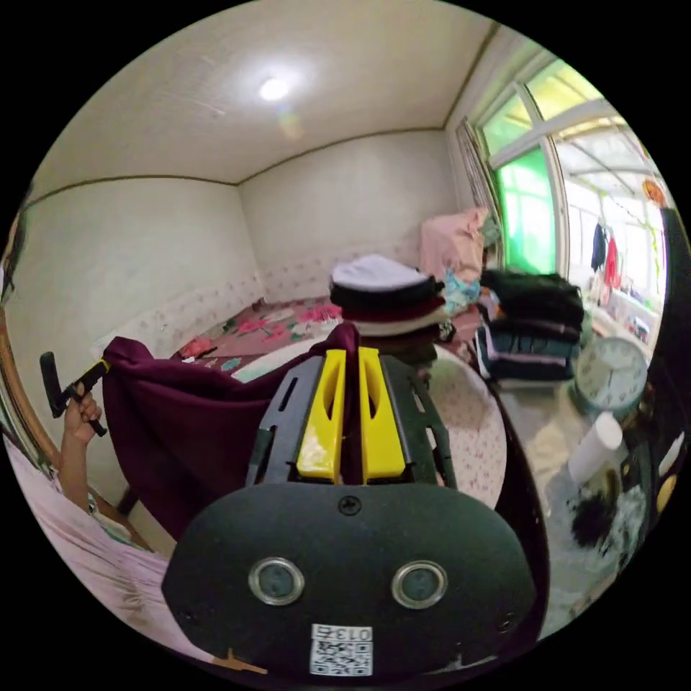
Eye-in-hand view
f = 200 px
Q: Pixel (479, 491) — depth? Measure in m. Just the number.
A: 0.350
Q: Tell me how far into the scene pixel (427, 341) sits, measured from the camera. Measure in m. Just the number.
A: 0.637
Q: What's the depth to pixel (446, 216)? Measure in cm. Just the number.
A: 155.7
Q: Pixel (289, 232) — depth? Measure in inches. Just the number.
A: 98.3
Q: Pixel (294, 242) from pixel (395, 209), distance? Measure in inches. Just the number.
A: 56.0
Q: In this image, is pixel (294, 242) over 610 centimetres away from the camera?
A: Nope
